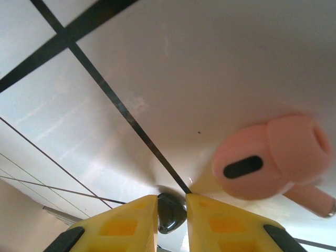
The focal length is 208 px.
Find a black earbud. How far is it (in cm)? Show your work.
Location: (170, 215)
Edges: (172, 194), (172, 231)
Span in pixels = 231 - 194 = 37 px
Actual span ≈ 1.7 cm
Distance from the camera = focal length * actual span / span in pixels = 208 * 1.7 / 37 = 9.6 cm
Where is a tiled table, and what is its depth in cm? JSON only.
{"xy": [210, 63], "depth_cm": 4.1}
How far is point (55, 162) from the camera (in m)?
0.142
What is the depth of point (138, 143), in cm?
7.6
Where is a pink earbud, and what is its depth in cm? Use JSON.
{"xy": [273, 157], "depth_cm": 3.9}
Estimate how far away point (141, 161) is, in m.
0.086
